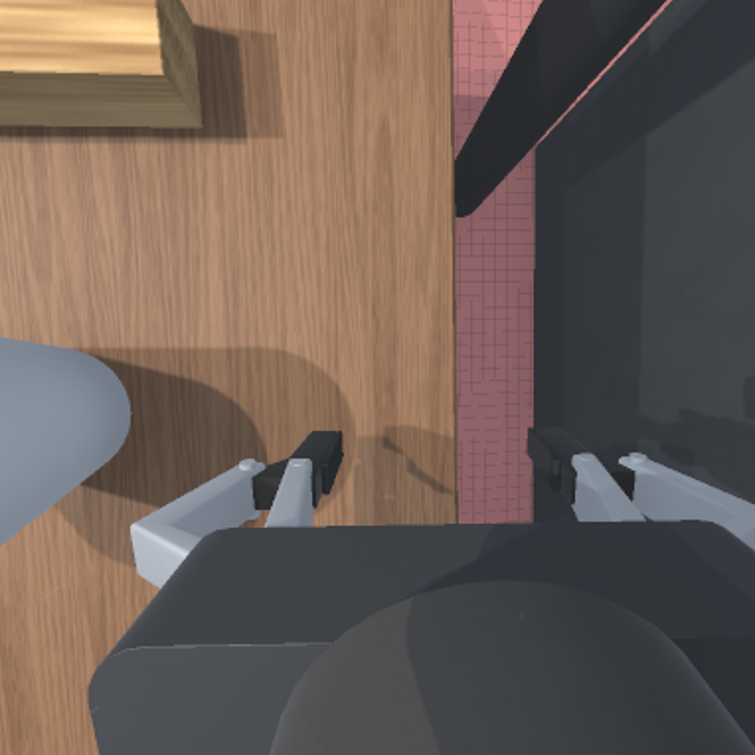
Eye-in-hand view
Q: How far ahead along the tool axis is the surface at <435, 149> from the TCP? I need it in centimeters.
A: ~5.1 centimeters
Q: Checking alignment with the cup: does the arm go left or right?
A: left
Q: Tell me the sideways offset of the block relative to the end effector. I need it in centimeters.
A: 12.3 centimeters left
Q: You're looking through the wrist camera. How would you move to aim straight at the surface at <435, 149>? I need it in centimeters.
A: 0.2 centimeters right, then 11.6 centimeters up
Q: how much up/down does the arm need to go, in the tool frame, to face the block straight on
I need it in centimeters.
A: 12.7 centimeters up
